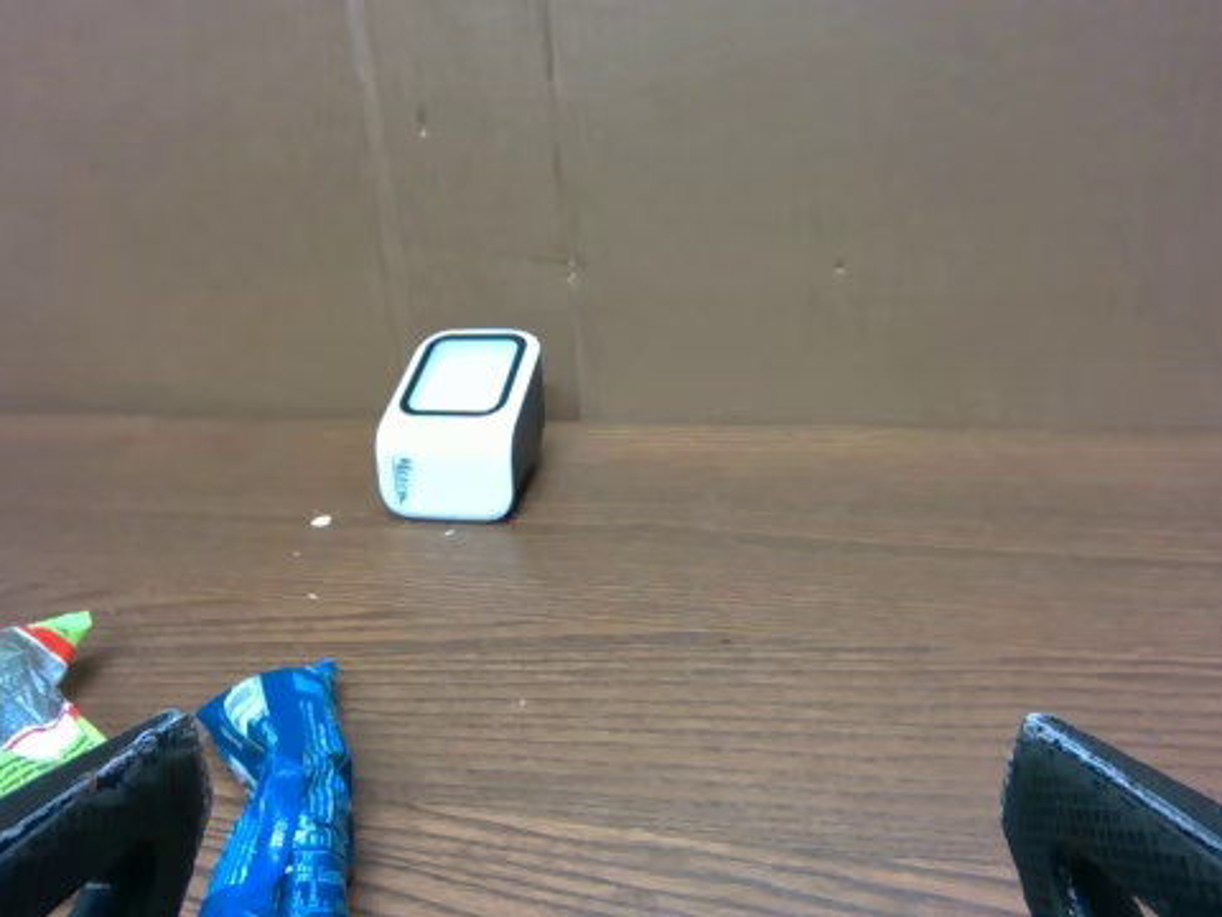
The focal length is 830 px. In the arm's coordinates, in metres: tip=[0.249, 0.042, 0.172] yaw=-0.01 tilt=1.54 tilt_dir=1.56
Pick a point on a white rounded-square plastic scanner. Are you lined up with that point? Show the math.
White rounded-square plastic scanner: pixel (459, 431)
Spot straight below the gripper: below the image
Gap right in the image: about -0.100 m
Gap up in the image: about 0.396 m
Image right, in the arm's axes = (cos(yaw), sin(yaw)) = (cos(-0.01), sin(-0.01)) = (1.000, -0.010)
Image up, in the arm's axes = (-sin(yaw), cos(yaw)) = (0.010, 1.000)
Move = gap right * image right + gap up * image up = -0.100 * (1.000, -0.010) + 0.396 * (0.010, 1.000) = (-0.096, 0.397) m
Target = tip + move = (0.249, 0.042) + (-0.096, 0.397) = (0.153, 0.439) m
Length of the move = sqrt((-0.096)^2 + 0.397^2) = 0.408 m
Lined up (within 0.02 m)? 0.408 >= 0.02, so no
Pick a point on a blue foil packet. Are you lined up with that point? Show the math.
Blue foil packet: pixel (271, 717)
Spot straight below the gripper: below the image
Gap right in the image: about -0.136 m
Gap up in the image: about 0.165 m
Image right, in the arm's axes = (cos(yaw), sin(yaw)) = (cos(-0.01), sin(-0.01)) = (1.000, -0.010)
Image up, in the arm's axes = (-sin(yaw), cos(yaw)) = (0.010, 1.000)
Move = gap right * image right + gap up * image up = -0.136 * (1.000, -0.010) + 0.165 * (0.010, 1.000) = (-0.134, 0.166) m
Target = tip + move = (0.249, 0.042) + (-0.134, 0.166) = (0.115, 0.208) m
Length of the move = sqrt((-0.134)^2 + 0.166^2) = 0.213 m
Lined up (within 0.02 m)? 0.213 >= 0.02, so no
